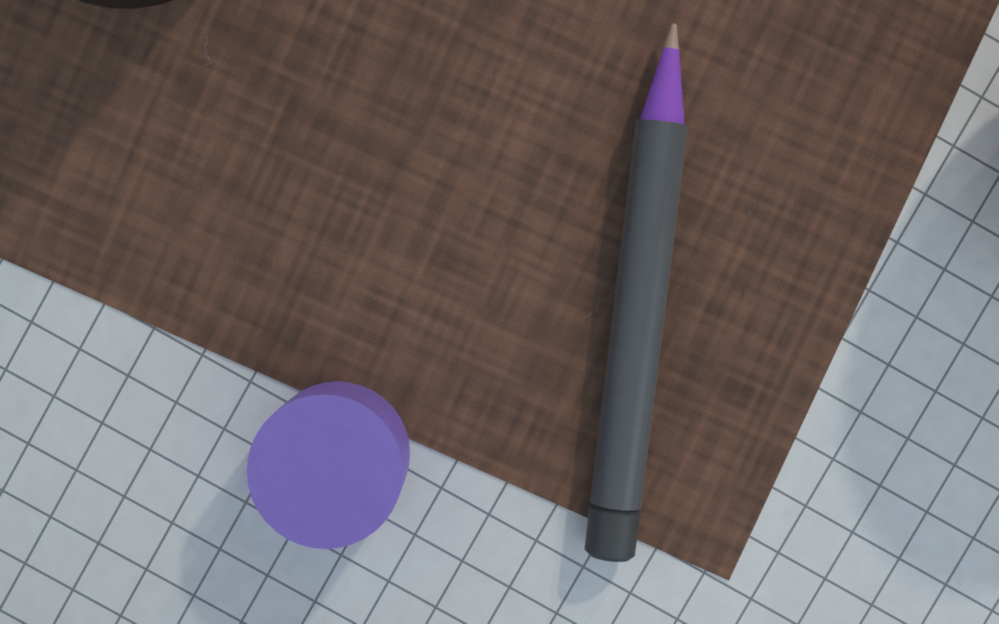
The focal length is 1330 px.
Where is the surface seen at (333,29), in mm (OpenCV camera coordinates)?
(-35, -59, 278)

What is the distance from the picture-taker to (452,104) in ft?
0.92

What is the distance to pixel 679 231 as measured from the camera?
28.1cm

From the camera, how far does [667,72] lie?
271 millimetres

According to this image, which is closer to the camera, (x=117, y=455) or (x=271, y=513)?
(x=271, y=513)

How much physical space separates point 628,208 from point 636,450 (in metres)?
0.05

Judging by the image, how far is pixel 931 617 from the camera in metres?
0.29

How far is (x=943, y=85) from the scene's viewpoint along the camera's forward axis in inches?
10.98

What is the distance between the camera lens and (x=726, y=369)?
0.28 metres

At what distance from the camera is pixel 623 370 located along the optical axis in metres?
0.27

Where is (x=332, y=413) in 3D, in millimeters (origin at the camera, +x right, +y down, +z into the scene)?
(-33, 20, 261)

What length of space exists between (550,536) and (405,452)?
38 millimetres

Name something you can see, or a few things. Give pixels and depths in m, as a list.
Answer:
- pen (638, 314): 0.271 m

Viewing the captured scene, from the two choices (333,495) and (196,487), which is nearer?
(333,495)

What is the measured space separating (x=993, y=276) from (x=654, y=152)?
0.258ft

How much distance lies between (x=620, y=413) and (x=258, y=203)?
87mm

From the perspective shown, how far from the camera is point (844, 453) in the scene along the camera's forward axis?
0.934ft
